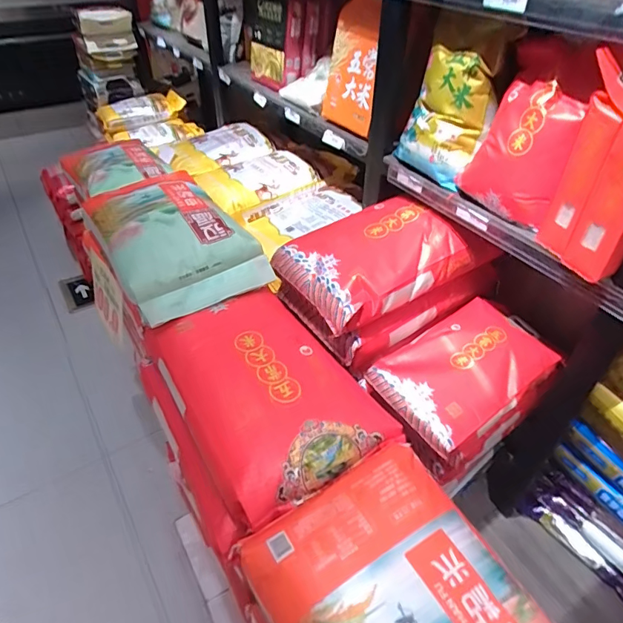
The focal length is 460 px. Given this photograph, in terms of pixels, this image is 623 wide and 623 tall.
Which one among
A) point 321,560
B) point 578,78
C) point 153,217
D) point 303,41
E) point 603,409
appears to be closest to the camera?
point 321,560

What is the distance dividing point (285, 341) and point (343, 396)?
0.204 meters

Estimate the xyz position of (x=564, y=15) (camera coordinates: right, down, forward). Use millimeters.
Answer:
(449, -524, 815)

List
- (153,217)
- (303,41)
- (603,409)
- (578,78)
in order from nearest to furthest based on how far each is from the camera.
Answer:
(578,78) < (603,409) < (153,217) < (303,41)

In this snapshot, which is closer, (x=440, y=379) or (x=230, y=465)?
(x=230, y=465)

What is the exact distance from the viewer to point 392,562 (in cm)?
72.4

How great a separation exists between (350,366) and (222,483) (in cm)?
47.7

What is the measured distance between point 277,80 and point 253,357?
1.094m

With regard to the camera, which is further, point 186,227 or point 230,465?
point 186,227

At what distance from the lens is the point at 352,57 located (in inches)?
48.58

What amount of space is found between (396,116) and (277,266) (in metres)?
0.515

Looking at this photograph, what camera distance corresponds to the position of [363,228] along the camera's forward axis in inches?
49.20

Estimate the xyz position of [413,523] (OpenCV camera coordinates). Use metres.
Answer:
(0.171, 0.355, 0.771)

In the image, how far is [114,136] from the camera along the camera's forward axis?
249.5 cm

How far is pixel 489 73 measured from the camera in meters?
1.002

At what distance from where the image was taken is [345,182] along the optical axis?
171.5 cm

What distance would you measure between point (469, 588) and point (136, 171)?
1.674 metres

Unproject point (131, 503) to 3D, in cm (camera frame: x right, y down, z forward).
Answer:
(-63.6, 68.1, 162.5)

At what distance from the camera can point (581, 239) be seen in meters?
0.887

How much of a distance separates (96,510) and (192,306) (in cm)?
101.2

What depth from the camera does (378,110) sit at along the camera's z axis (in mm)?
1246

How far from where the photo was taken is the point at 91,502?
170.7cm

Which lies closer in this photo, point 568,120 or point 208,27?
point 568,120
